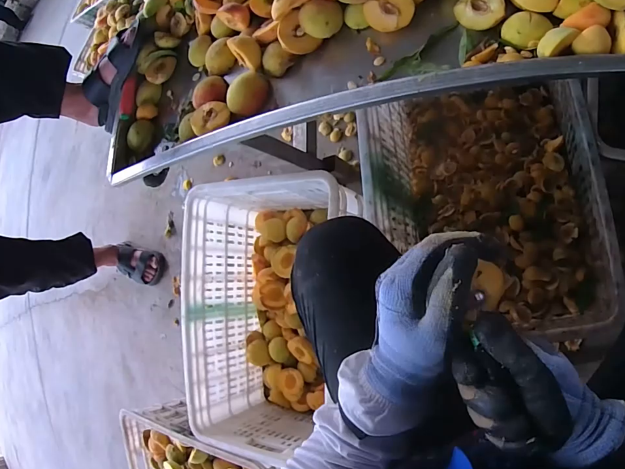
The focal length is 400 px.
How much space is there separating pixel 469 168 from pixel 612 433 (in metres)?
0.628

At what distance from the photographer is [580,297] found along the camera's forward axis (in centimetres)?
57.3

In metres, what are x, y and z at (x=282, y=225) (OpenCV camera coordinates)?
(-0.071, -0.020, 0.930)

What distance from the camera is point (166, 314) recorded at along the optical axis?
1275 millimetres

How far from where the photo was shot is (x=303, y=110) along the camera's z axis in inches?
18.76

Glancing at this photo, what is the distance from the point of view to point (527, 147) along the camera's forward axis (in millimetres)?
696

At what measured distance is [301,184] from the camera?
71.8 centimetres

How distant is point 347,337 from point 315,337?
42mm

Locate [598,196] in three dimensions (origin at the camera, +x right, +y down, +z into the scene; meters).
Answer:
(0.379, -0.060, 0.440)

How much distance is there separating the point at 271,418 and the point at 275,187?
1.734 ft

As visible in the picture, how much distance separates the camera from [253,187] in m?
0.758

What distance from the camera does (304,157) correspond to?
2.806ft

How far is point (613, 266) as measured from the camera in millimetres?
417

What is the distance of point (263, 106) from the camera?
1.905 ft

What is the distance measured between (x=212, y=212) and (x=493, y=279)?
0.718 meters

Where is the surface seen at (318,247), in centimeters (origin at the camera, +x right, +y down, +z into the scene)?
(0.7, 1.4, 44.3)

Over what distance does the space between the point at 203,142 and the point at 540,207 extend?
0.555m
